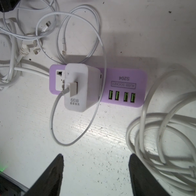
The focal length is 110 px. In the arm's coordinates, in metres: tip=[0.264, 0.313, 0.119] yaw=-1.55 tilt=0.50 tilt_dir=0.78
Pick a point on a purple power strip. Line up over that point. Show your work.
Purple power strip: pixel (124, 81)
Going straight down, the gripper lands at: (117, 120)
Gap right in the picture ≈ 0.014 m
Gap up in the picture ≈ 0.064 m
Picture right, in the arm's axes = (cos(yaw), sin(yaw)) = (cos(-1.55), sin(-1.55)) = (0.021, -1.000)
Picture up, in the arm's axes = (-sin(yaw), cos(yaw)) = (1.000, 0.021)
Move = gap right · picture right + gap up · picture up = 0.014 · (0.021, -1.000) + 0.064 · (1.000, 0.021) = (0.064, -0.013) m
Target = tip + move = (0.264, 0.313) + (0.064, -0.013) = (0.328, 0.300) m
Distance to move = √(0.064² + (-0.013)²) = 0.065 m
Lined up before the move (within 0.02 m)? 0.065 ≥ 0.02, so no
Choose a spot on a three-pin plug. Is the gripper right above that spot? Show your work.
Three-pin plug: pixel (30, 48)
Going straight down, the gripper lands at: (117, 120)
Gap right in the picture ≈ -0.178 m
Gap up in the picture ≈ 0.128 m
Picture right, in the arm's axes = (cos(yaw), sin(yaw)) = (cos(-1.55), sin(-1.55)) = (0.021, -1.000)
Picture up, in the arm's axes = (-sin(yaw), cos(yaw)) = (1.000, 0.021)
Move = gap right · picture right + gap up · picture up = -0.178 · (0.021, -1.000) + 0.128 · (1.000, 0.021) = (0.124, 0.181) m
Target = tip + move = (0.264, 0.313) + (0.124, 0.181) = (0.388, 0.494) m
Distance to move = √(0.124² + 0.181²) = 0.219 m
Lined up (within 0.02 m)? 0.219 ≥ 0.02, so no
